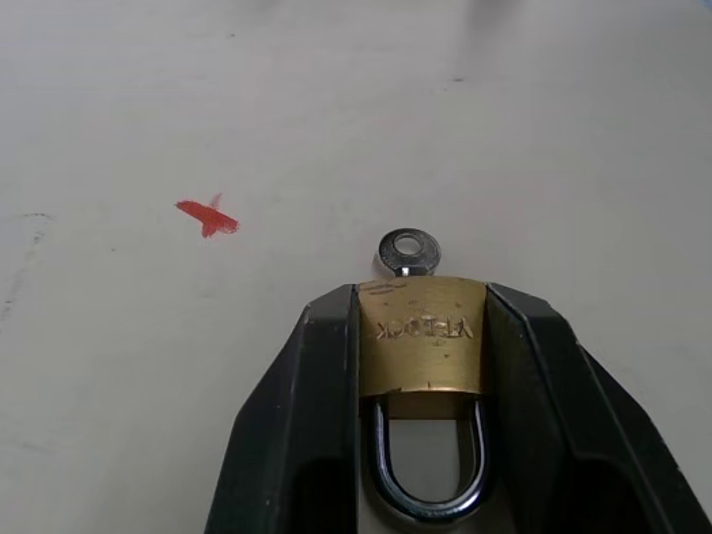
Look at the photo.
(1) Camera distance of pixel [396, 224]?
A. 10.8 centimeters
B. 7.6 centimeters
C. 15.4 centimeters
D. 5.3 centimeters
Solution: A. 10.8 centimeters
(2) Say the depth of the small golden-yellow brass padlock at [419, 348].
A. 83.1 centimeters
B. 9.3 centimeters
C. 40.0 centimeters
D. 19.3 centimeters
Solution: B. 9.3 centimeters
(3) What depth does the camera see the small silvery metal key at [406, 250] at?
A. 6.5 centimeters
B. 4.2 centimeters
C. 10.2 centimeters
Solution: C. 10.2 centimeters
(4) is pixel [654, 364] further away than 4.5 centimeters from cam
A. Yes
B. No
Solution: A. Yes
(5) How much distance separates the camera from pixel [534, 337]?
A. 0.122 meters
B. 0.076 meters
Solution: B. 0.076 meters
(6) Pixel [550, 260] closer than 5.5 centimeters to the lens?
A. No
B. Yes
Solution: A. No
